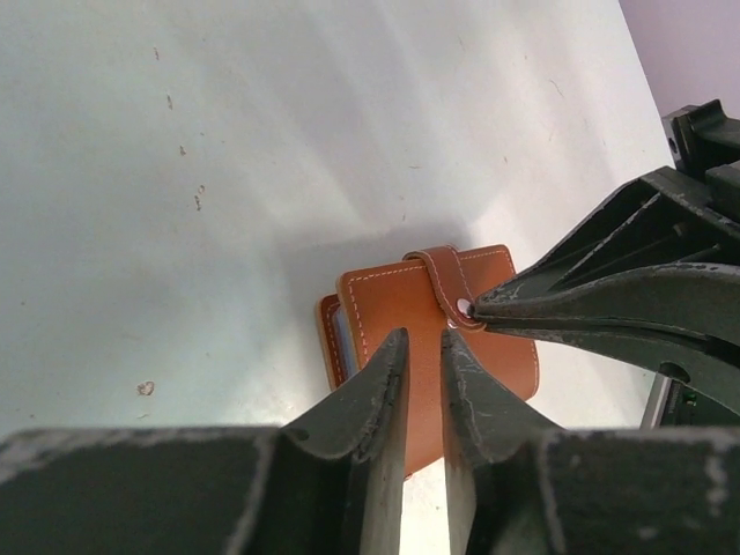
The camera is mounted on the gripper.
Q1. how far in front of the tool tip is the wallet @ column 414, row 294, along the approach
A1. Approx. 32 mm.

